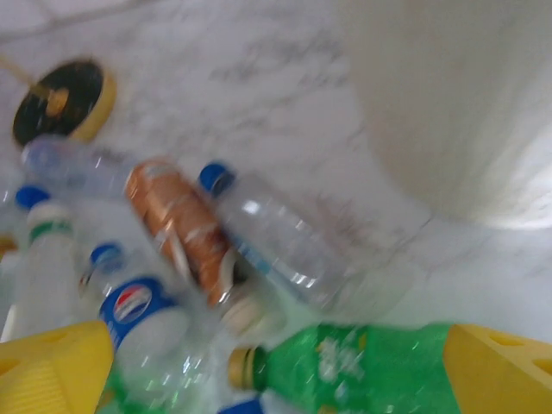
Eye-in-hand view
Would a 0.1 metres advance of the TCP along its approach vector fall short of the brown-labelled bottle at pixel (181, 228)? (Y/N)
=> Y.
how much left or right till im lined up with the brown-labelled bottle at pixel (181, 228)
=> Left: 0.076 metres.
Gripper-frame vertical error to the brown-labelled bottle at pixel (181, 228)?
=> Down: 0.052 metres.
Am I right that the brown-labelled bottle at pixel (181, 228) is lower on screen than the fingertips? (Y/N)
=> N.
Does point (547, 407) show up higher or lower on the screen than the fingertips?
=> Lower.
